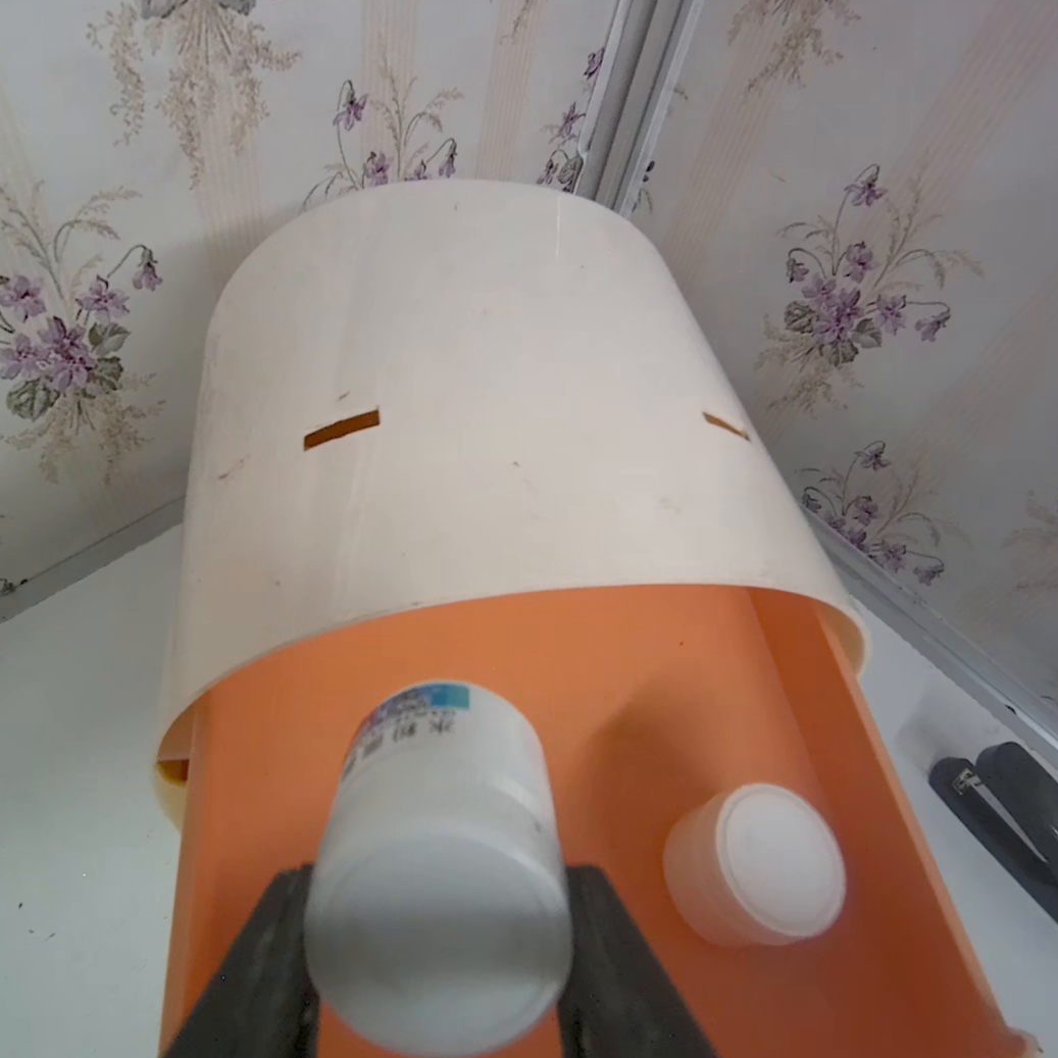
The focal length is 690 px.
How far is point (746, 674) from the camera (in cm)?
23.1
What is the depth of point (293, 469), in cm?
18.7
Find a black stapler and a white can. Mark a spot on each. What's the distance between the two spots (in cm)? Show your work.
Black stapler: pixel (1045, 843), depth ~ 36.9 cm
White can: pixel (440, 923), depth ~ 7.9 cm
Gap in the image plane ~ 34.7 cm
Depth gap = 36.9 - 7.9 = 29.0 cm
Straight-line distance = sqrt(gap in the image plane**2 + depth gap**2) = sqrt(34.7**2 + 29.0**2) = 45.2 cm
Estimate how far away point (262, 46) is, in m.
0.338
